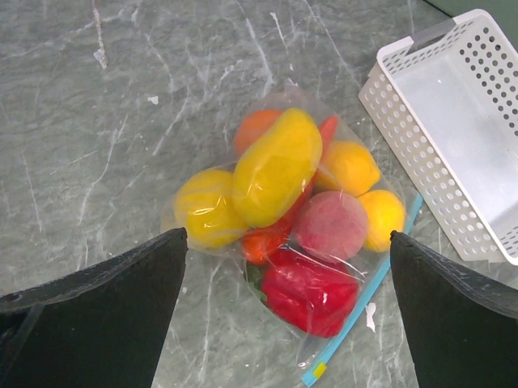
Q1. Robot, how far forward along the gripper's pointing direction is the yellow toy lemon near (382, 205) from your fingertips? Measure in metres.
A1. roughly 0.151 metres

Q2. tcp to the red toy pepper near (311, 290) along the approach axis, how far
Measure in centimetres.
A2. roughly 5.8 centimetres

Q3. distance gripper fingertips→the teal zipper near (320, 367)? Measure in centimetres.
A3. roughly 24.9 centimetres

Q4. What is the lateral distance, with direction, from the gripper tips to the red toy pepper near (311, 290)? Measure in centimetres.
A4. right by 1.4 centimetres

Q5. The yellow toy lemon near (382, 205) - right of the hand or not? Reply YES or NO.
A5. YES

